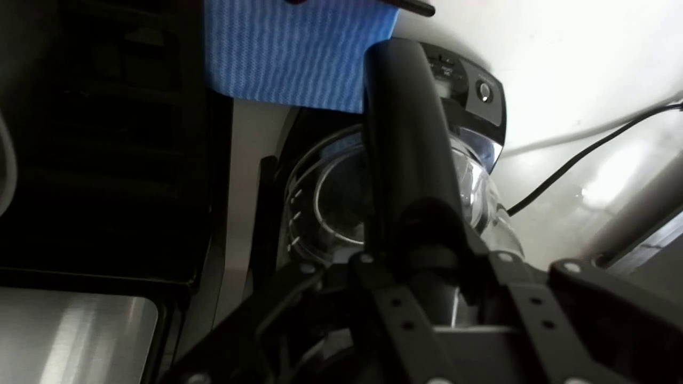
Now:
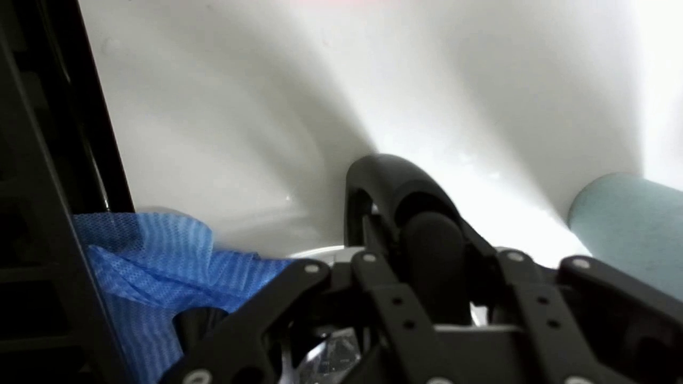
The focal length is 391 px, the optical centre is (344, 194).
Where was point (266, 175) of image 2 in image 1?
out of view
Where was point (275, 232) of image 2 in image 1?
out of view
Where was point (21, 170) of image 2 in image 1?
out of view
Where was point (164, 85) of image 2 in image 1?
out of view
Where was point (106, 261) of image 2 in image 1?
out of view
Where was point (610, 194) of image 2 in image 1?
out of view
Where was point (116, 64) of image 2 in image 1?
out of view
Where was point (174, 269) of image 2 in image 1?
out of view
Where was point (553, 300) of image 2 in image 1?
on the gripper
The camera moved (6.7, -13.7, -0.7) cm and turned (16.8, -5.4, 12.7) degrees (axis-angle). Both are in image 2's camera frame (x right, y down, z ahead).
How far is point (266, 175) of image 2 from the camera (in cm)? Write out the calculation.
Match in image 1: out of view, so can't triangulate
Estimated depth ≈ 23.4 cm
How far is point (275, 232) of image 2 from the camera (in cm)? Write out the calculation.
Match in image 1: out of view, so can't triangulate
Estimated depth ≈ 25.2 cm
